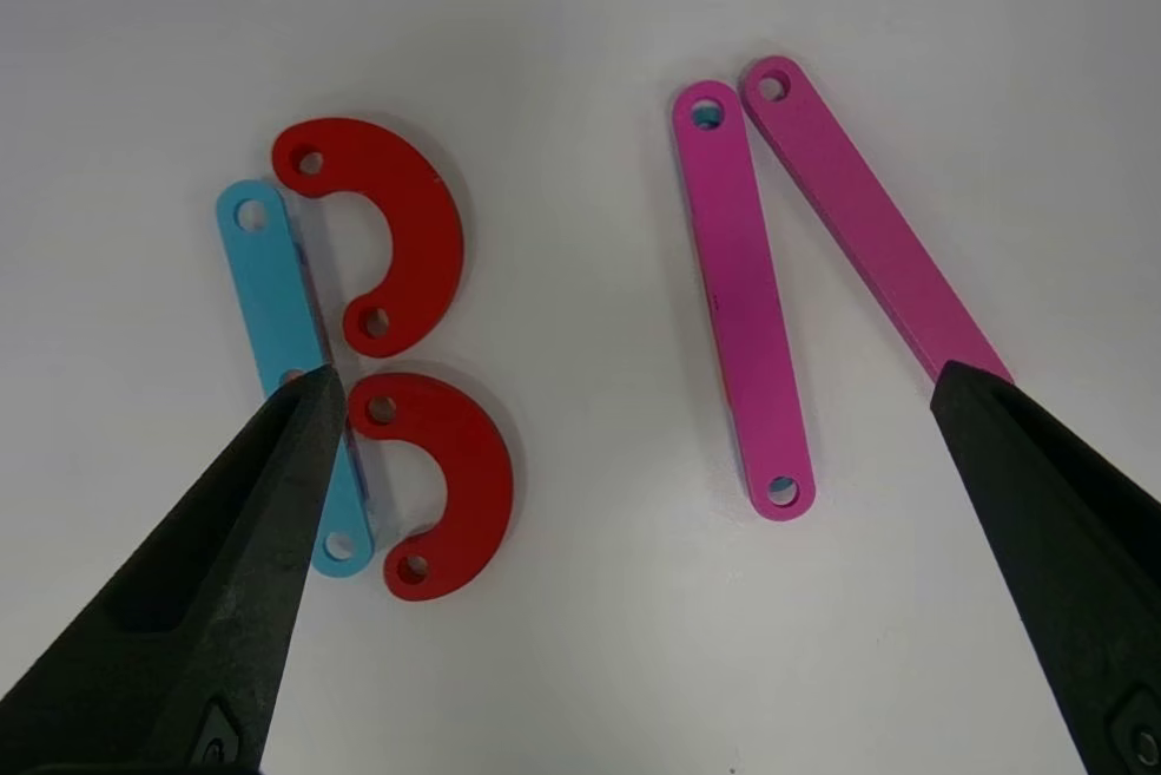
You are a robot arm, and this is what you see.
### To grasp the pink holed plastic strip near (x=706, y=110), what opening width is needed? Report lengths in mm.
Best guess: 21 mm.

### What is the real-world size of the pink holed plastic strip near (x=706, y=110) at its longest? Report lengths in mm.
I'd put the pink holed plastic strip near (x=706, y=110) at 132 mm.

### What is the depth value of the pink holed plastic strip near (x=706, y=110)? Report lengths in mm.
The pink holed plastic strip near (x=706, y=110) sits about 224 mm away.

